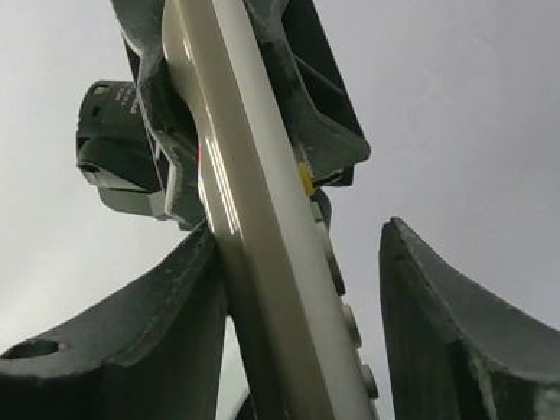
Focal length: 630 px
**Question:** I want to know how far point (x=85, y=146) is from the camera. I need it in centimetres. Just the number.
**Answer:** 31.0

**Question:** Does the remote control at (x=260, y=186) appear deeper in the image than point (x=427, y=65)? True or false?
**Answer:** False.

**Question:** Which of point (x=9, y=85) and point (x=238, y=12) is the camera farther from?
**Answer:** point (x=9, y=85)

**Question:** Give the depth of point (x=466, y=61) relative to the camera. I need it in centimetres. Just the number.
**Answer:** 68.0

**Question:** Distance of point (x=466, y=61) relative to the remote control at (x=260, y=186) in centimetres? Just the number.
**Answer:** 62.3

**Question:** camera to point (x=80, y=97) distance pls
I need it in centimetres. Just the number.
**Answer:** 78.3

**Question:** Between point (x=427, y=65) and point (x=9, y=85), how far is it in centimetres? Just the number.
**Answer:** 51.9

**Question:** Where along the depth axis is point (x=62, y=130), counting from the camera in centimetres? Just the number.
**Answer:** 79.9

